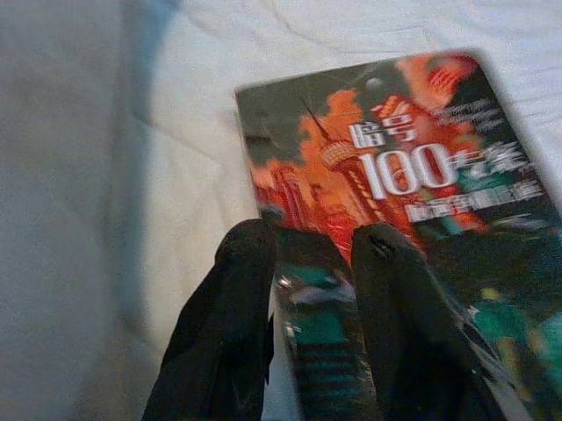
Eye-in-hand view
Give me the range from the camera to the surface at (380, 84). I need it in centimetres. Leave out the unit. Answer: 20.2
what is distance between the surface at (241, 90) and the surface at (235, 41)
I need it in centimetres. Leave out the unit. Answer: 5.7
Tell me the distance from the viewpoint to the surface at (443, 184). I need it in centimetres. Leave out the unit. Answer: 17.6
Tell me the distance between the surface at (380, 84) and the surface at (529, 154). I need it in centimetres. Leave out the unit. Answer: 8.6
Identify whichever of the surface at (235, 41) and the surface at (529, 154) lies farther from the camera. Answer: surface at (235, 41)
